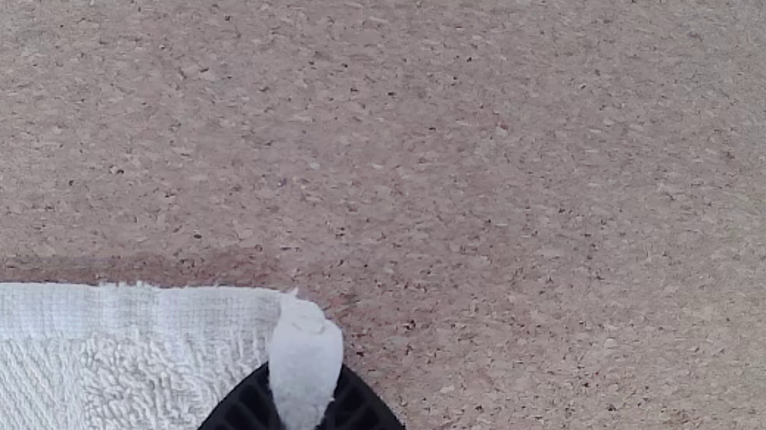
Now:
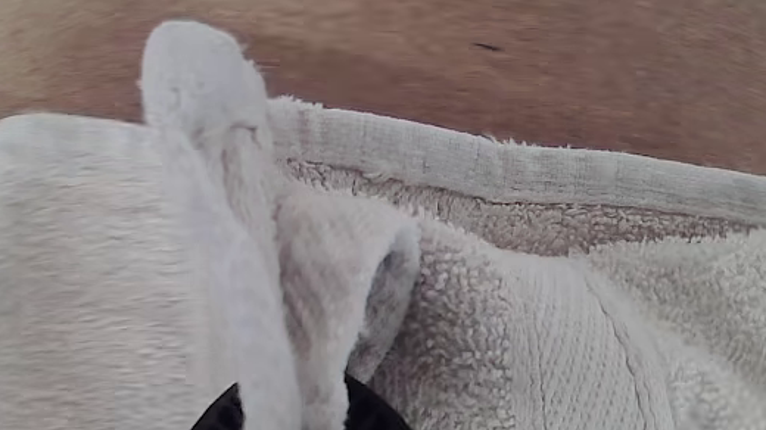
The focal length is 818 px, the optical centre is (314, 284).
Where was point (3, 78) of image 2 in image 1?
out of view
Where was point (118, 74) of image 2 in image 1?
out of view
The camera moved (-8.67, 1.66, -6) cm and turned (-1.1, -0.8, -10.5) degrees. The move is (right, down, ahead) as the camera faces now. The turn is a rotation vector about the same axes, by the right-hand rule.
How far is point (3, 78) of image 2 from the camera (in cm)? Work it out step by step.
Match in image 1: out of view, so can't triangulate
Depth: about 19.1 cm
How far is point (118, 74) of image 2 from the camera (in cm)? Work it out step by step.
Match in image 1: out of view, so can't triangulate
Depth: about 19.0 cm
